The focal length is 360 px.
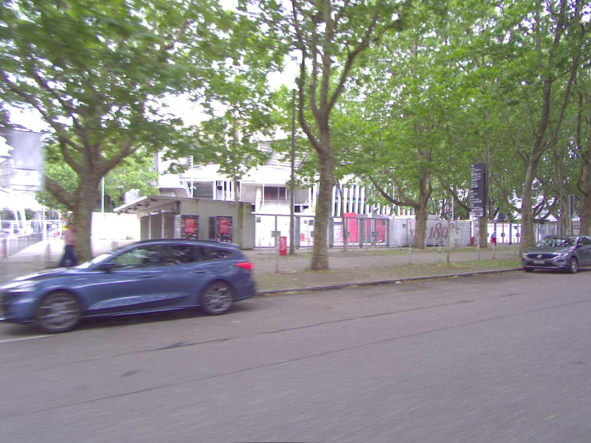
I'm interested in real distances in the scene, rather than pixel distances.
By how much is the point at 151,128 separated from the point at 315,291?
5.89 m

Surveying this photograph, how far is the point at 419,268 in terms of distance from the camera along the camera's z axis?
48.3 ft

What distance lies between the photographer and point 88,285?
5853mm

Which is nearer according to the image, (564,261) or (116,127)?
(116,127)

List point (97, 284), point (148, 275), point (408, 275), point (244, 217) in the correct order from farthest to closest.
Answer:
point (244, 217) > point (408, 275) > point (148, 275) > point (97, 284)

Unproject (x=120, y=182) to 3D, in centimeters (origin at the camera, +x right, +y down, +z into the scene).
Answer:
(-3251, -696, 6607)

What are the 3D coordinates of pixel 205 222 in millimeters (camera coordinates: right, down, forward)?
(-6045, 38, 24177)

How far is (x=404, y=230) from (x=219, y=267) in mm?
30300

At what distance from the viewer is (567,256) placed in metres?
15.4

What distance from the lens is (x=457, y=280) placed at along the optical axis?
12.2 m

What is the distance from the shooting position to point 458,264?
16.8m

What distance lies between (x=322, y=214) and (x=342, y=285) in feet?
9.84

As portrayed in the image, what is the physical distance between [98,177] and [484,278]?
15589 millimetres

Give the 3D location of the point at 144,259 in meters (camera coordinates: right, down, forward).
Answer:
(-3.33, 0.80, 7.84)

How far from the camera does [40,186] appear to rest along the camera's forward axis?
7.72 meters

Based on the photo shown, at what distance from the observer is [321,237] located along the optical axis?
42.7 ft

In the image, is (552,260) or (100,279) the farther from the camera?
(552,260)

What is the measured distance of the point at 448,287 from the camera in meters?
10.4

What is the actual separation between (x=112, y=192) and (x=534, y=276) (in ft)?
212

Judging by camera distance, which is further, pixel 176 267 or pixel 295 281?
pixel 295 281

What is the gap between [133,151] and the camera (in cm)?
2110

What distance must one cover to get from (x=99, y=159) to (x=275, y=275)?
34.5 feet

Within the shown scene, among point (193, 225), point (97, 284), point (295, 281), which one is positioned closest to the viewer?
point (97, 284)
